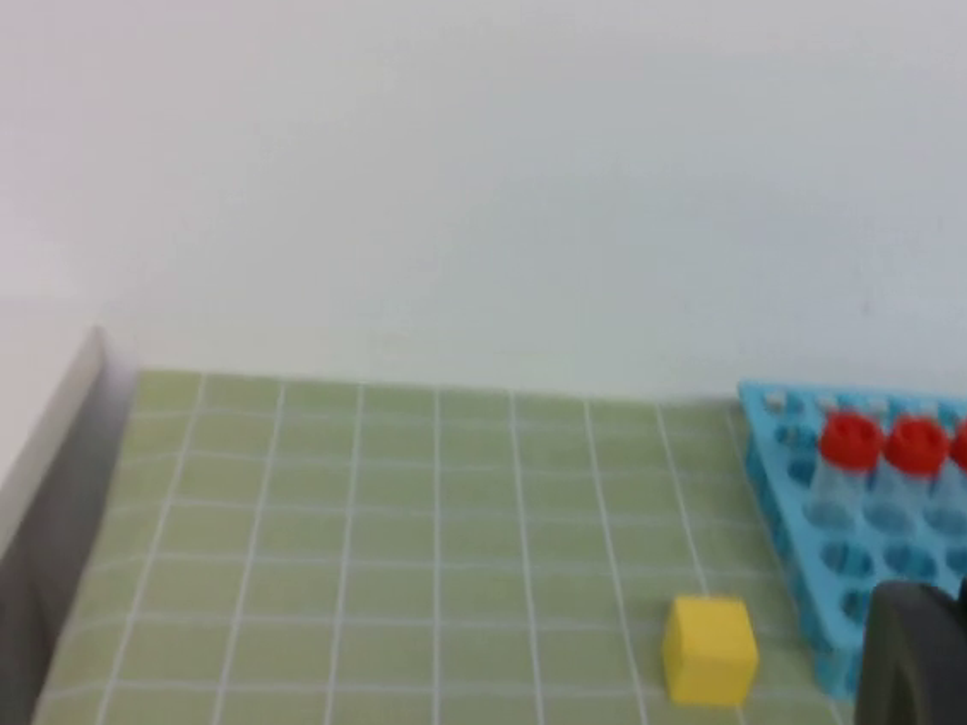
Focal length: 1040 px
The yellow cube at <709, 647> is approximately 0.050 m in width.
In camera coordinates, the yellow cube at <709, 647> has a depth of 0.516 m.
